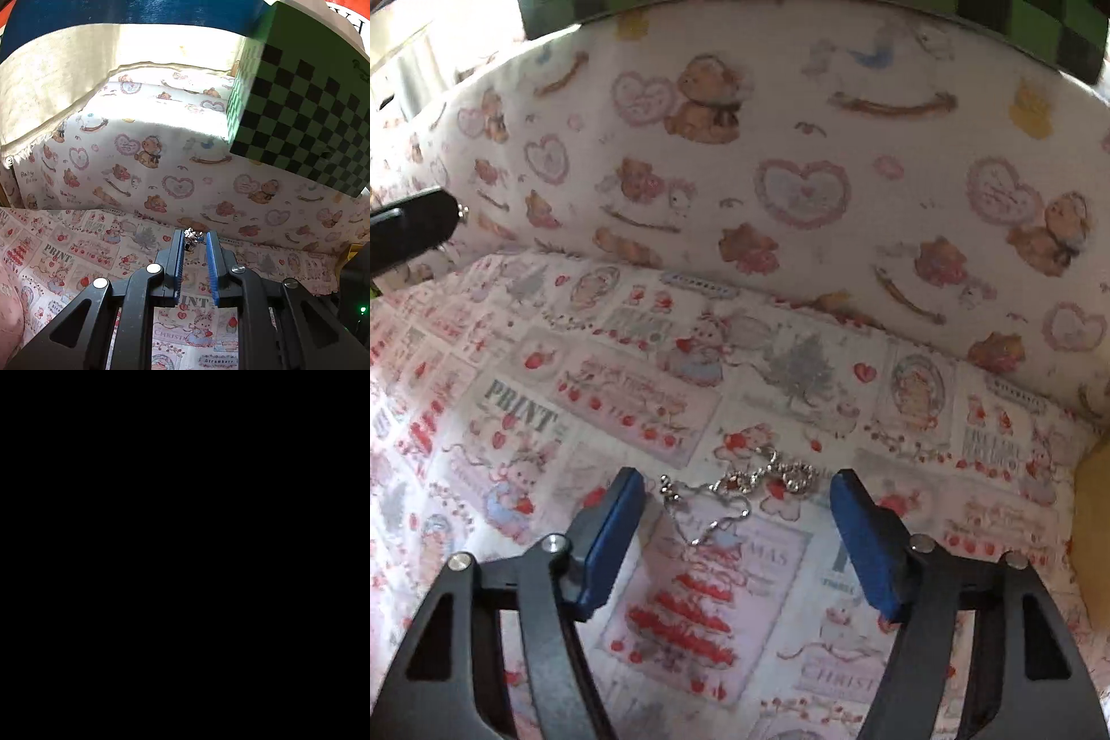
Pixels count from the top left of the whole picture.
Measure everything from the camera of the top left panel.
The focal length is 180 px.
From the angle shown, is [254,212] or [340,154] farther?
[254,212]

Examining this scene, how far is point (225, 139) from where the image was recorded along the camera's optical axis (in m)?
0.156

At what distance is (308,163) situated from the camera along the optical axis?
123 mm

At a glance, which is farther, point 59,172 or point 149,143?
point 59,172

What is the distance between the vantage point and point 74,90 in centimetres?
6.5

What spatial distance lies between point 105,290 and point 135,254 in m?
0.140

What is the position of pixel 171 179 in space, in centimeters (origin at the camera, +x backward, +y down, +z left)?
(-18.9, -0.6, 1.4)

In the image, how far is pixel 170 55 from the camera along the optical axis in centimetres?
11.6

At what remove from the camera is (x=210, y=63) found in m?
0.120

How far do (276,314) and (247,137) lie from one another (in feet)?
0.387

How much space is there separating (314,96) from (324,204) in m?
0.148

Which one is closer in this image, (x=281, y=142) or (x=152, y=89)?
(x=281, y=142)

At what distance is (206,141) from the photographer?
0.514ft

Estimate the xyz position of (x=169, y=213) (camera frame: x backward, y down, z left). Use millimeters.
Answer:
(-222, 37, 20)

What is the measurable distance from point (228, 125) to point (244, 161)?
0.046 metres

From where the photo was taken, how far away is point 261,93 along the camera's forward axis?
3.92 inches

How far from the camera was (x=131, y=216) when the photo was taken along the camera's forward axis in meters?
0.238
